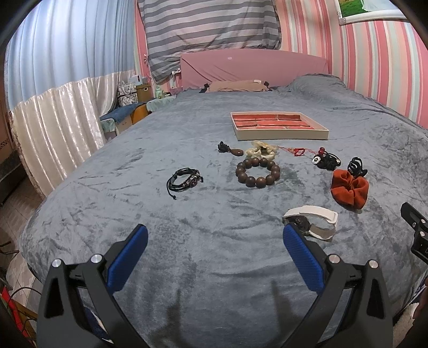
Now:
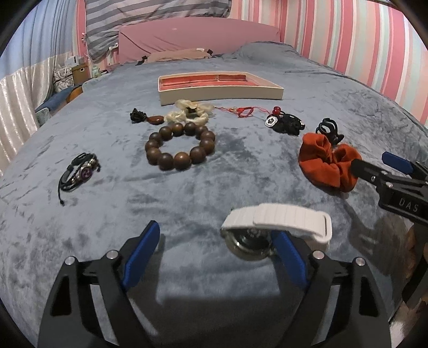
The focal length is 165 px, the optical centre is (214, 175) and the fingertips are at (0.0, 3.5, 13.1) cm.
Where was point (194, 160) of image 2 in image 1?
[267, 183]
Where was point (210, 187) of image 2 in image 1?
[277, 198]
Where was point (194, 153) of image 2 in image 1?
[269, 178]
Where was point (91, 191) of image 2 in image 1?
[199, 193]
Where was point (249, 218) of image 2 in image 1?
[297, 211]
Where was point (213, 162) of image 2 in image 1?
[278, 185]
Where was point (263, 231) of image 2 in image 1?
[303, 219]
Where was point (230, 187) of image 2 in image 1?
[288, 199]
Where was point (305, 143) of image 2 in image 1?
[334, 176]
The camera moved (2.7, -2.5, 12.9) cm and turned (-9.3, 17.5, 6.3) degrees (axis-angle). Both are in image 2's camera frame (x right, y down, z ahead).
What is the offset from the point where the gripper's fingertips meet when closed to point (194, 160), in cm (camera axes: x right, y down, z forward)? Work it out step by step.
In image 1: (267, 183)
Lens distortion: too large to triangulate
Depth: about 18.6 cm
Right of the camera = (x - centre x) * depth / focal length = (194 - 214) * 18.6 / 165 = -2.3 cm
Down from the camera = (y - centre y) * depth / focal length = (160 - 175) * 18.6 / 165 = -1.7 cm
Offset = (right, down, depth) - fingertips = (-2.3, -1.7, 18.6) - (0.0, 3.5, 13.1) = (-2.3, -5.2, 5.5) cm
Would closing now pinch that exact spot? no
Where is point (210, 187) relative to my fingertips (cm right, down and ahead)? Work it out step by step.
In image 1: (277, 198)
Lens distortion: too large to triangulate
Depth: about 16.5 cm
Right of the camera = (x - centre x) * depth / focal length = (210 - 214) * 16.5 / 165 = -0.4 cm
Down from the camera = (y - centre y) * depth / focal length = (187 - 175) * 16.5 / 165 = 1.2 cm
Offset = (right, down, depth) - fingertips = (-0.4, 1.2, 16.5) - (0.0, 3.5, 13.1) = (-0.4, -2.3, 3.4) cm
Would closing now pinch that exact spot? no
